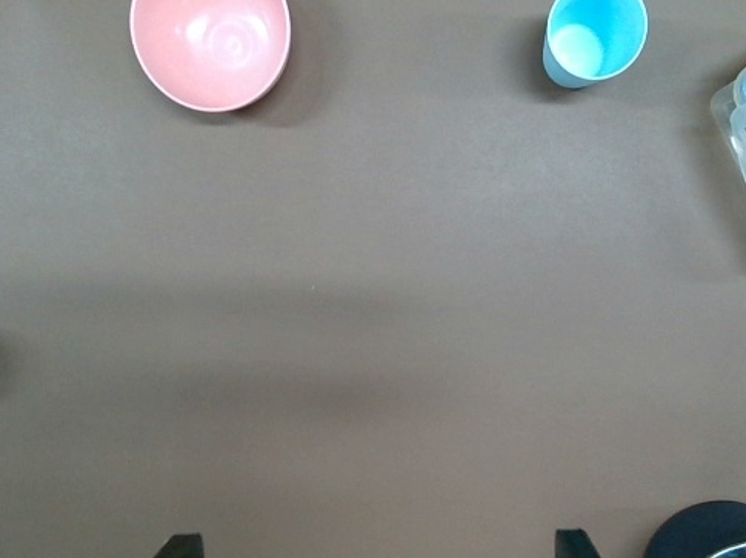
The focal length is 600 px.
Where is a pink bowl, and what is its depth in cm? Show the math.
Position in the image: (211, 26)
Opposite edges: (131, 31), (289, 31)
Size in pixels = 289 − 131 = 158 px
True size ≈ 13.1 cm
Depth = focal length × true size / size in pixels = 600 × 13.1 / 158 = 49.7 cm
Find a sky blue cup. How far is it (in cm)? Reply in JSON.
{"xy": [597, 19], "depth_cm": 50.2}
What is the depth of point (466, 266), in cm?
56.5
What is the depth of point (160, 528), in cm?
62.4
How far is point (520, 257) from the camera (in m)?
0.56
